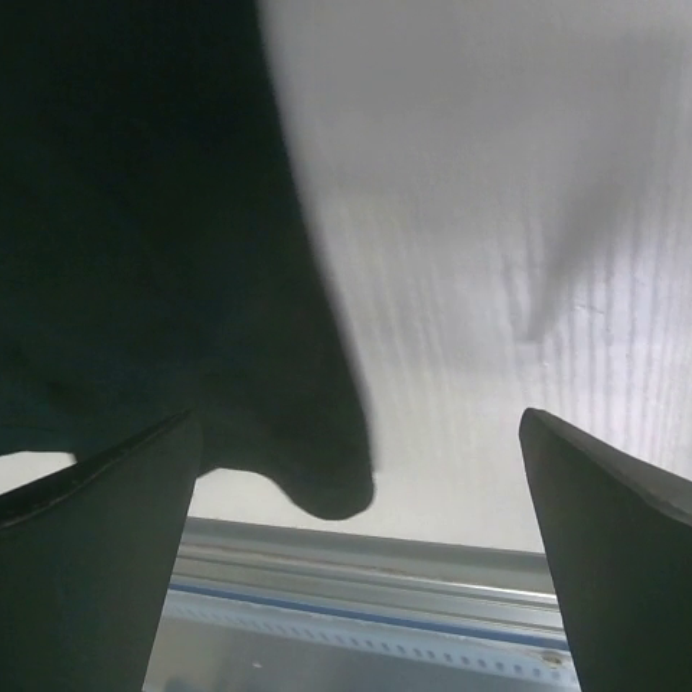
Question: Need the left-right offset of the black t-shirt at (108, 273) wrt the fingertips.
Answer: 2.8 inches left, roughly.

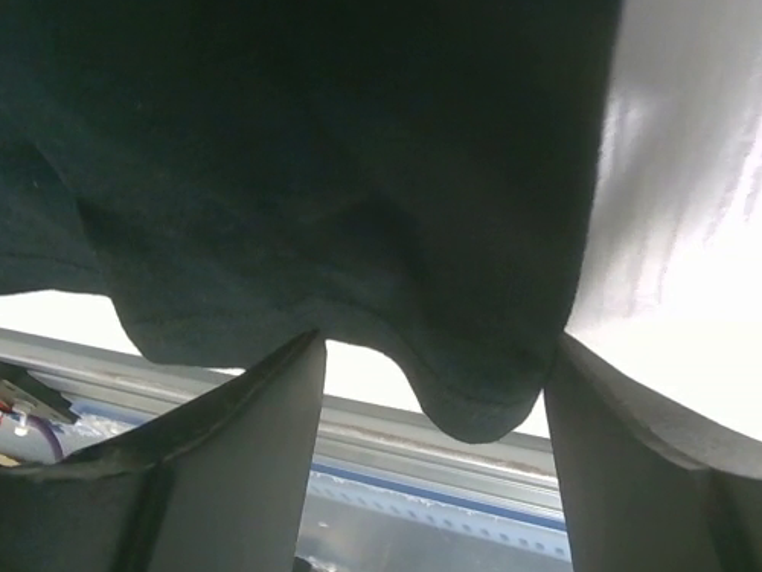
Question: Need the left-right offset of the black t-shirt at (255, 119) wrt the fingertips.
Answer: 1.2 inches left, roughly.

